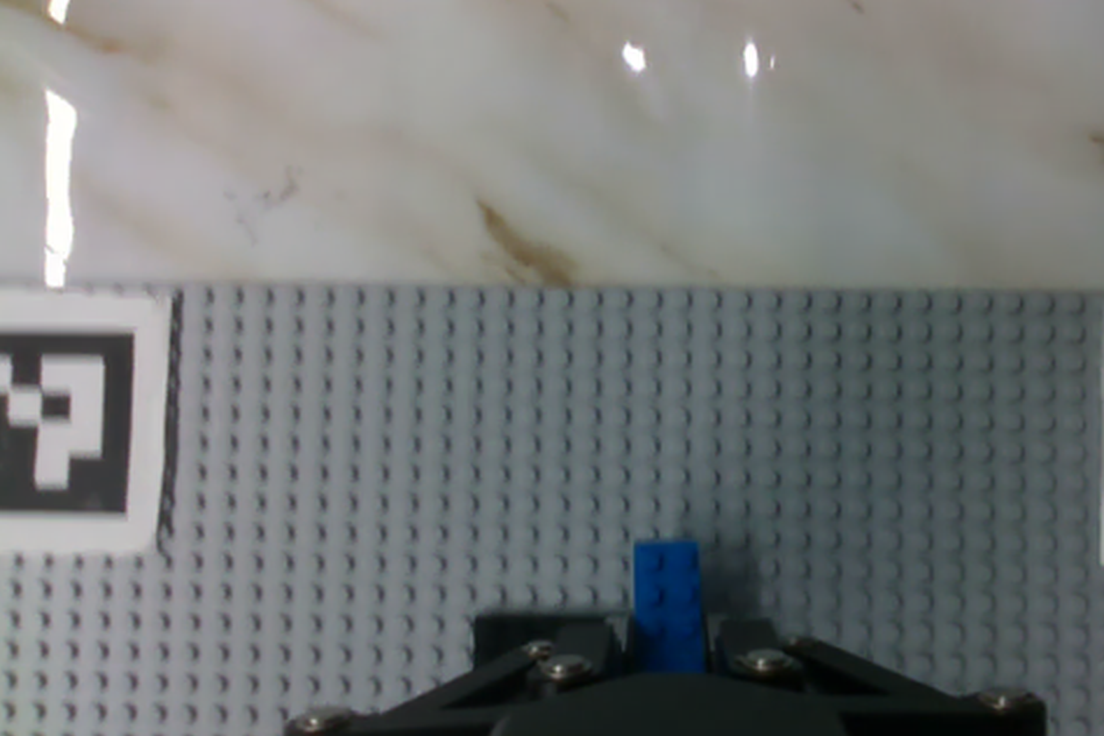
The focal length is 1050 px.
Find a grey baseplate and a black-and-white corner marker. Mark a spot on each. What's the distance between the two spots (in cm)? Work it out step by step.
Grey baseplate: pixel (441, 439), depth ≈ 28.1 cm
Black-and-white corner marker: pixel (50, 357), depth ≈ 28.2 cm
Difference in the image plane ≈ 10.7 cm
Depth difference = 28.2 − 28.1 = 0.1 cm
Distance = √(difference in the image plane² + depth difference²) = √(10.7² + 0.1²) = 10.7 cm
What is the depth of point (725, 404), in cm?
28.2
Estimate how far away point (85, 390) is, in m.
0.28
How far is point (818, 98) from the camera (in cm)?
28.9
